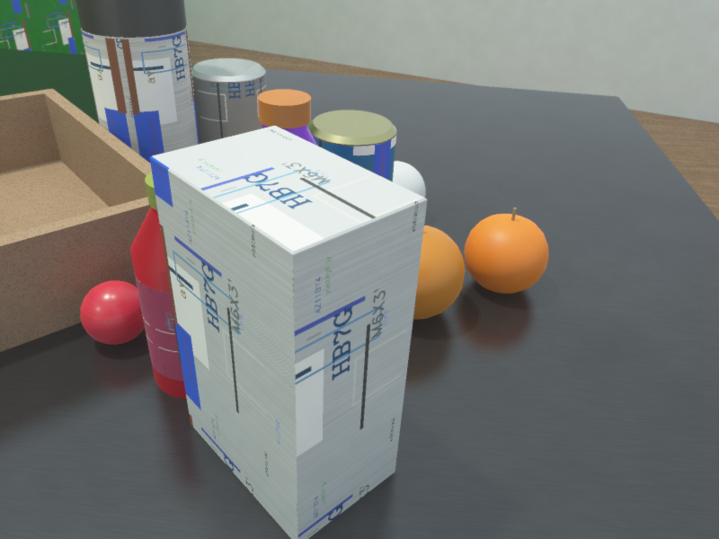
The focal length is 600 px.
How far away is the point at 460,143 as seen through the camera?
75.6 centimetres

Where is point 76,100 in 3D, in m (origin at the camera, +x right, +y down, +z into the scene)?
(-0.386, -0.231, 0.825)

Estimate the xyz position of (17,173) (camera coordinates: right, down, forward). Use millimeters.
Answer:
(-350, -98, 619)

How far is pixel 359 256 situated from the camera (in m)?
0.228

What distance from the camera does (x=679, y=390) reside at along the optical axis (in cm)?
39.9

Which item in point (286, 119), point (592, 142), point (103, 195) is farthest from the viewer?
point (592, 142)

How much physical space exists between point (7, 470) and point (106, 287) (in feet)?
0.399

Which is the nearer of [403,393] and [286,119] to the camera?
[403,393]

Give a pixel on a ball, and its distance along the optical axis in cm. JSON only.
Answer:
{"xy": [112, 313], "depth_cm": 38.6}

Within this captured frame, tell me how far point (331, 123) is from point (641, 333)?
277 millimetres

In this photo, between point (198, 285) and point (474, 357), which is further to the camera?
point (474, 357)

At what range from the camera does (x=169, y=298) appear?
33.1 centimetres

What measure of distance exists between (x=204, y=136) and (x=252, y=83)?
0.239 ft

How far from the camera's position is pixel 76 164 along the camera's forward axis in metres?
0.607

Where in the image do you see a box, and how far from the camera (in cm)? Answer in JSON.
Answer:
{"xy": [291, 314], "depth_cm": 21.8}

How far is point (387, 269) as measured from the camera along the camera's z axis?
0.244 meters

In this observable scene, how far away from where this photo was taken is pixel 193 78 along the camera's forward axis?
58.2 centimetres

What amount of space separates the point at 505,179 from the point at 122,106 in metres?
0.398

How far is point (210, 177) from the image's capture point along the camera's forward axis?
248mm
